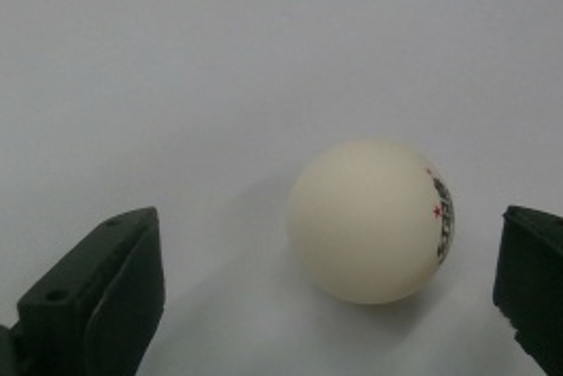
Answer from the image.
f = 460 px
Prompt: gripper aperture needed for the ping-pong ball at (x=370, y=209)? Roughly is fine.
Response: I'd say 4 cm.

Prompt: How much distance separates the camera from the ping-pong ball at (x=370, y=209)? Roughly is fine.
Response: 10 cm or so.

